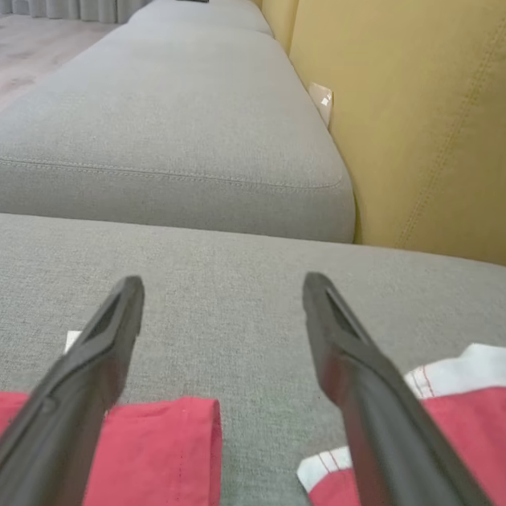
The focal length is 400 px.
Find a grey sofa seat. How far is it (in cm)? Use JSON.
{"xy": [169, 133], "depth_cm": 54.7}
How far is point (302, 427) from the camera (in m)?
0.196
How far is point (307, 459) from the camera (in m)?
0.175
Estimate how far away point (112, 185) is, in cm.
50.4
